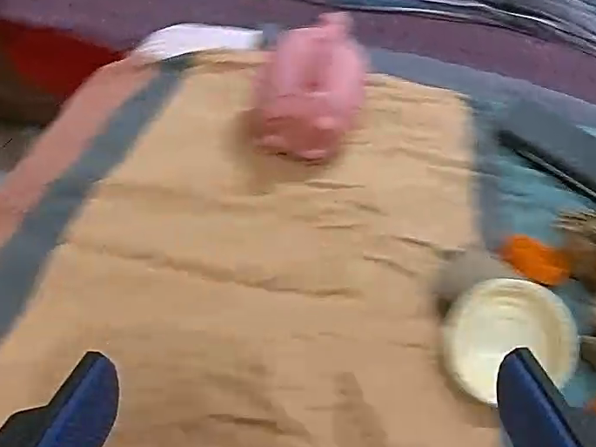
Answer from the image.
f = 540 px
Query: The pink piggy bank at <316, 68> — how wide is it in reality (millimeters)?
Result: 68 mm.
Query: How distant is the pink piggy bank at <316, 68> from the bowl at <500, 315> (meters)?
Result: 0.18 m.
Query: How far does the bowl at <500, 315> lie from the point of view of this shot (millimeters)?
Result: 240 mm.
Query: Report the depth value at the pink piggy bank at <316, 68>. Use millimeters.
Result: 321 mm.
